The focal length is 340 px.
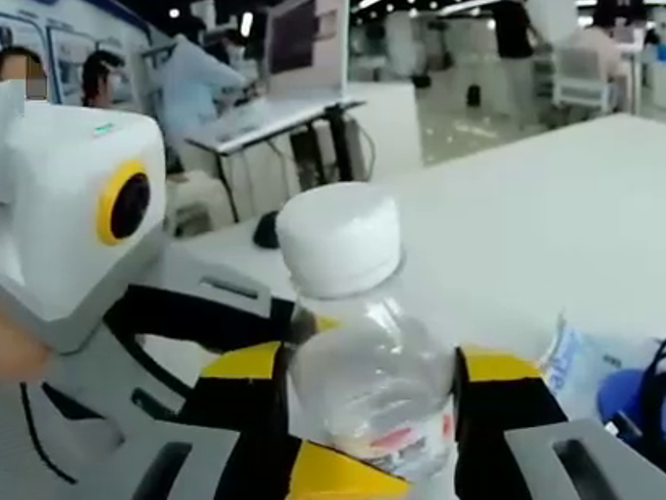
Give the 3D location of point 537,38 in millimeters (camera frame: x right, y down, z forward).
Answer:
(1849, -1896, 2281)

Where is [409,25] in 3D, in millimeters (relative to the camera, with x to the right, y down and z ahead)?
(953, -2928, 3715)

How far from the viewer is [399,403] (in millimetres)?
96

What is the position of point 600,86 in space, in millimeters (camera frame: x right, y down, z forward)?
(2063, -1203, 1834)

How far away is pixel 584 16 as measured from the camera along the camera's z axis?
81.58 inches

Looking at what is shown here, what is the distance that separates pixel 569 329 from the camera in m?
0.20

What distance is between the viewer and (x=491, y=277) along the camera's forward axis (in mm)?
306

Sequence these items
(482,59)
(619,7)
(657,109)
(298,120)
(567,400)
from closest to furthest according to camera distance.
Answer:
(567,400), (298,120), (619,7), (657,109), (482,59)

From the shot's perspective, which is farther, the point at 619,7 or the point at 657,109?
the point at 657,109

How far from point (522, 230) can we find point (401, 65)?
4402 millimetres

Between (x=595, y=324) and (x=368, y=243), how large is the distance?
0.25m

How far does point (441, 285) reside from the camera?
12.48 inches

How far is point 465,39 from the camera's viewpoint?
11.227 feet

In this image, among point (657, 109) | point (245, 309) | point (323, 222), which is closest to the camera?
point (323, 222)

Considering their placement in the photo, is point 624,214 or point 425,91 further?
point 425,91

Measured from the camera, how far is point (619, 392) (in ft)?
0.50

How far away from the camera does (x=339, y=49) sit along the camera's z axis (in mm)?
525

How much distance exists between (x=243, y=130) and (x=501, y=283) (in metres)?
0.44

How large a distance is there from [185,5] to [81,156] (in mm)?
4703

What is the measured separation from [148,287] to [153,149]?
0.06 m

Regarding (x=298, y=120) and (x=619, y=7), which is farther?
(x=619, y=7)

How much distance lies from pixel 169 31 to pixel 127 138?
4.74 meters

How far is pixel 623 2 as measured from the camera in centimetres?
156.8
